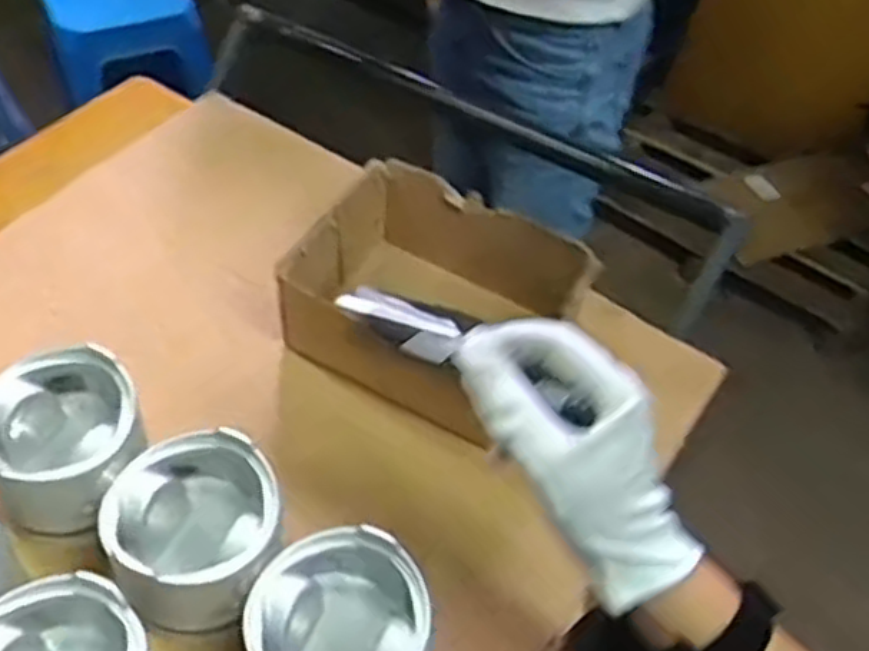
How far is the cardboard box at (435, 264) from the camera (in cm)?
71.5
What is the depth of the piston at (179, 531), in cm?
57.0
